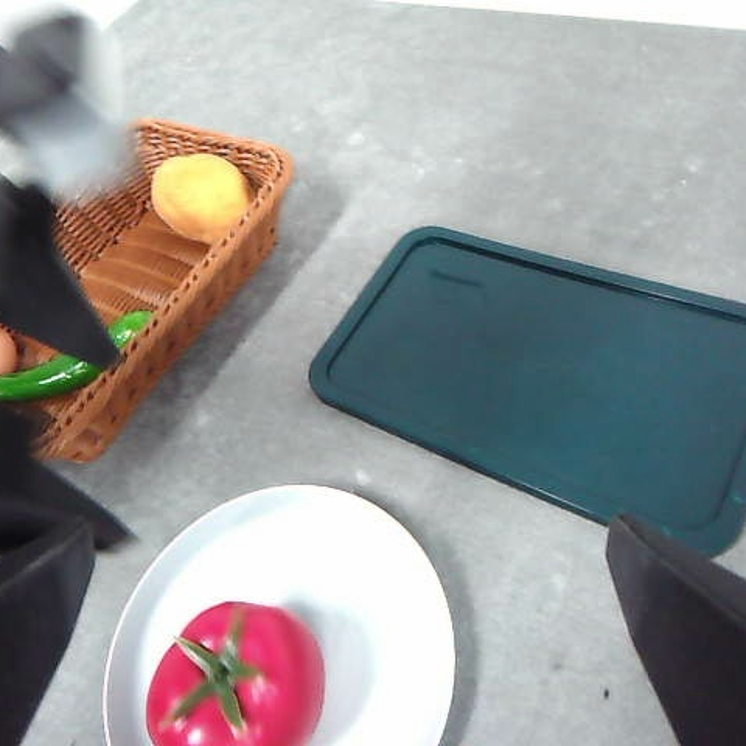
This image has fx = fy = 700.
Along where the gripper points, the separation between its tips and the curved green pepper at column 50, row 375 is 34.4 centimeters.
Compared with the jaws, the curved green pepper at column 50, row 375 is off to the left.
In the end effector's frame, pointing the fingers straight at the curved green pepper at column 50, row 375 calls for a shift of 20.5 centimeters to the left and 10.5 centimeters down.
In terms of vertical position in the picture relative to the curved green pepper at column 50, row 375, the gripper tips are further down.
